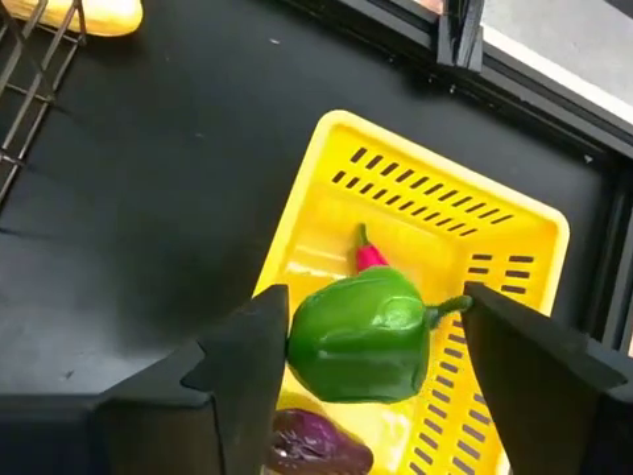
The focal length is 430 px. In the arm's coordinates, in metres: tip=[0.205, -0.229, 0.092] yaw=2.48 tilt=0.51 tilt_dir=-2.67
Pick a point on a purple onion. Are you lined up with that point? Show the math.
Purple onion: pixel (311, 450)
Spot straight below the gripper: (387, 307)
Error right in the image: about -0.004 m
Error up in the image: about -0.069 m
Image right, in the arm's axes = (cos(yaw), sin(yaw)) = (cos(2.48), sin(2.48)) = (-0.789, 0.614)
Image up, in the arm's axes = (-sin(yaw), cos(yaw)) = (-0.614, -0.789)
Move = error right * image right + error up * image up = -0.004 * (-0.789, 0.614) + (-0.069) * (-0.614, -0.789) = (0.046, 0.052) m
Target = tip + move = (0.205, -0.229) + (0.046, 0.052) = (0.251, -0.177) m
Distance to move = sqrt(0.046^2 + 0.052^2) = 0.069 m
Lined up (within 0.02 m)? 0.069 >= 0.02, so no
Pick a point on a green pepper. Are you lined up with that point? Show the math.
Green pepper: pixel (364, 322)
Spot straight below the gripper: (387, 307)
Error right in the image: about -0.008 m
Error up in the image: about -0.003 m
Image right, in the arm's axes = (cos(yaw), sin(yaw)) = (cos(2.48), sin(2.48)) = (-0.789, 0.614)
Image up, in the arm's axes = (-sin(yaw), cos(yaw)) = (-0.614, -0.789)
Move = error right * image right + error up * image up = -0.008 * (-0.789, 0.614) + (-0.003) * (-0.614, -0.789) = (0.008, -0.003) m
Target = tip + move = (0.205, -0.229) + (0.008, -0.003) = (0.213, -0.232) m
Distance to move = sqrt(0.008^2 + (-0.003)^2) = 0.009 m
Lined up (within 0.02 m)? 0.009 < 0.02, so yes
